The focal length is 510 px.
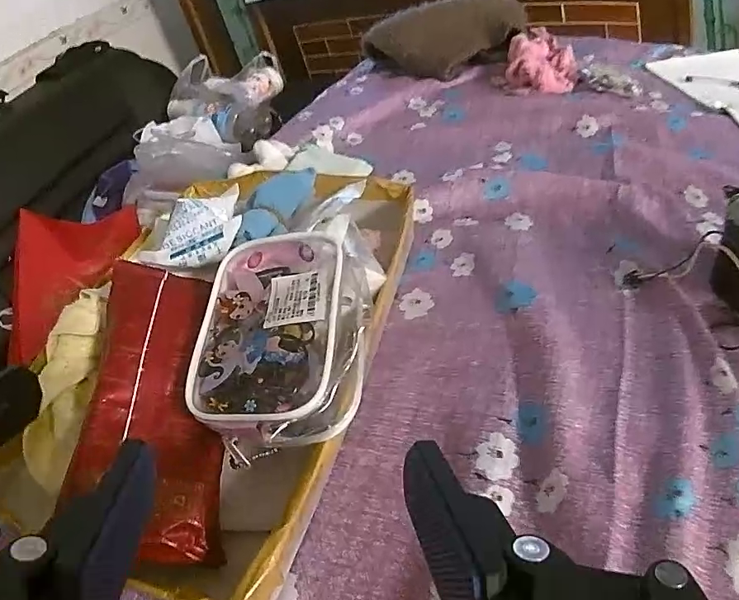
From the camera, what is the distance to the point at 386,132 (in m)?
0.527

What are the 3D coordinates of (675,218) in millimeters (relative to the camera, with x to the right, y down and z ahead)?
(237, -63, 336)

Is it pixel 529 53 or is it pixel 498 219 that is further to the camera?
pixel 529 53

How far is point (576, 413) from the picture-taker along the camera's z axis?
24.2 centimetres

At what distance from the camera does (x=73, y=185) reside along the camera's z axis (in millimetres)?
1105

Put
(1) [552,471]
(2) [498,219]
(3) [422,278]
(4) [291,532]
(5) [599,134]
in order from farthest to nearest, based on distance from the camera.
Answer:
1. (5) [599,134]
2. (2) [498,219]
3. (3) [422,278]
4. (1) [552,471]
5. (4) [291,532]

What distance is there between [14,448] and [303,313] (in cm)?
19.2

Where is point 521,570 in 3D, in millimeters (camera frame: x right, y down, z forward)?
(27, 43, 73)

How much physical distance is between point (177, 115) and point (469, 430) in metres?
1.264

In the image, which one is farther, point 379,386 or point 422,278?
point 422,278

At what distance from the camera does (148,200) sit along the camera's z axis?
3.314 ft

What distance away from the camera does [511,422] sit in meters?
0.247

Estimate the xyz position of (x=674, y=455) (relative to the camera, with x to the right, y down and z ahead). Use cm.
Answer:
(15.2, 7.2, 20.8)

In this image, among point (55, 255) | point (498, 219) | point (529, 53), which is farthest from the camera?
point (55, 255)

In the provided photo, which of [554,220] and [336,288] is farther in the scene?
[554,220]

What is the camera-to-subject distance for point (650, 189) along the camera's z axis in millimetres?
365

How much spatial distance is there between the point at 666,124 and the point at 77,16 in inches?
65.28

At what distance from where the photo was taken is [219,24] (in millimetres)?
1534

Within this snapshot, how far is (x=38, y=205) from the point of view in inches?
40.32

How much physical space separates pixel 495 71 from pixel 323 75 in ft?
3.117

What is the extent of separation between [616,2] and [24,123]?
1514mm

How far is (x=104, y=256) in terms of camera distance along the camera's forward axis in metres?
0.789

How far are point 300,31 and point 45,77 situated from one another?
76.8 centimetres
